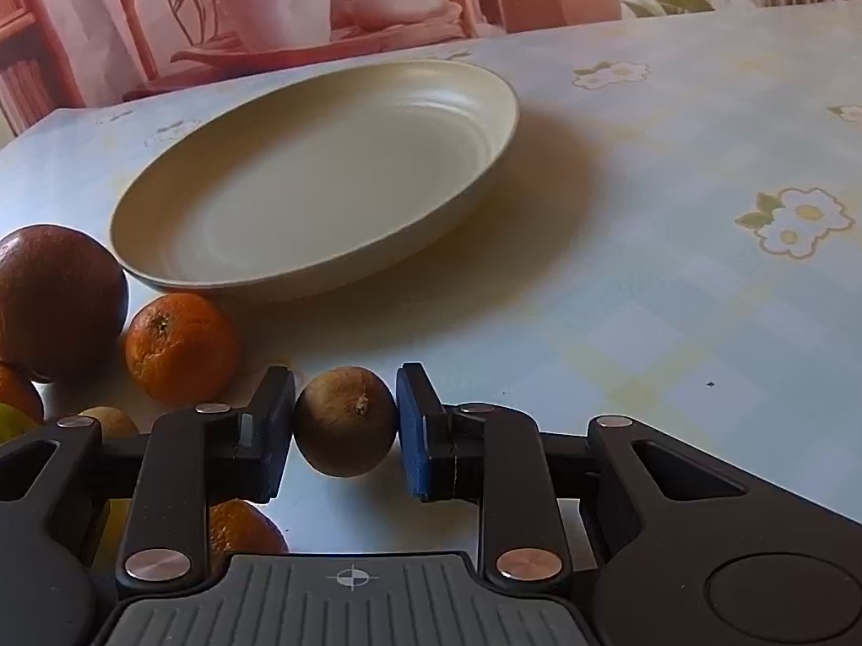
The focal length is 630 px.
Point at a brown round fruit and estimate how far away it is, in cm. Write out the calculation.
Location: (343, 409)
Endpoints: (318, 377), (373, 468)
Span in the image = √((373 - 318)² + (468 - 377)²) = 106 px
Physical span ≈ 2.3 cm
Depth = focal length · physical span / span in the image = 630 · 2.3 / 106 = 13.7 cm
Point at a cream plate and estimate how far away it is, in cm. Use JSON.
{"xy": [315, 185], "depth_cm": 30.3}
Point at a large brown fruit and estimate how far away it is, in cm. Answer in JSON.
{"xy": [52, 295], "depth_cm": 20.8}
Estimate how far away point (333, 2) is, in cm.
58.0
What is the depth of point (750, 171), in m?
0.213
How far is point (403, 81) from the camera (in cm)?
34.2
